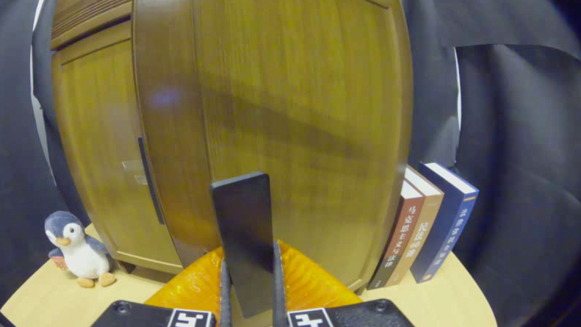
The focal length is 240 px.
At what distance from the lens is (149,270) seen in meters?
0.464

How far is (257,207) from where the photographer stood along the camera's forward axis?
0.111 metres

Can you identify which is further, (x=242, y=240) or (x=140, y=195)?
(x=140, y=195)

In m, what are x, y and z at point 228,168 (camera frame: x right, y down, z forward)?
(-0.038, 0.004, 0.140)

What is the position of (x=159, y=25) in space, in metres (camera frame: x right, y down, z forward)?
(-0.063, -0.080, 0.085)

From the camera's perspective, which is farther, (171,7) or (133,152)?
(133,152)

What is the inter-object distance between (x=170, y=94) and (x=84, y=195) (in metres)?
0.397

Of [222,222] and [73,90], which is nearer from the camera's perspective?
[222,222]

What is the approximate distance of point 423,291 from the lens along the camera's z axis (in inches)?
15.24

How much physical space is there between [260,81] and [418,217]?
35.4 cm

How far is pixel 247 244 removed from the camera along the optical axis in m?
0.112

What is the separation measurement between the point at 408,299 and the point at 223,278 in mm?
491

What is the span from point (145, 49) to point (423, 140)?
101.8cm

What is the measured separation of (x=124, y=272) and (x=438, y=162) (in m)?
1.231

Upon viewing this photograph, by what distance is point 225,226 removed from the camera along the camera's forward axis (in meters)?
0.102

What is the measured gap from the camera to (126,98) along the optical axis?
0.244 meters

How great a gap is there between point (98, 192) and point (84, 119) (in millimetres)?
152

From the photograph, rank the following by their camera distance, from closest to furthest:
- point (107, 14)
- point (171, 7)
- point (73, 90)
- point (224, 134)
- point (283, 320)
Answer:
point (283, 320)
point (171, 7)
point (224, 134)
point (107, 14)
point (73, 90)

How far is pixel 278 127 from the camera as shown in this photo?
0.505 feet

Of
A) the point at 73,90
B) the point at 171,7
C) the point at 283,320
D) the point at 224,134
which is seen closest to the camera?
the point at 283,320

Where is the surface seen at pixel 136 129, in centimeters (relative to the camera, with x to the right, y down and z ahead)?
(-20.4, -5.1, 26.2)

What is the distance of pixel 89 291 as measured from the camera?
335 mm

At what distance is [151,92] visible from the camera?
0.098 metres
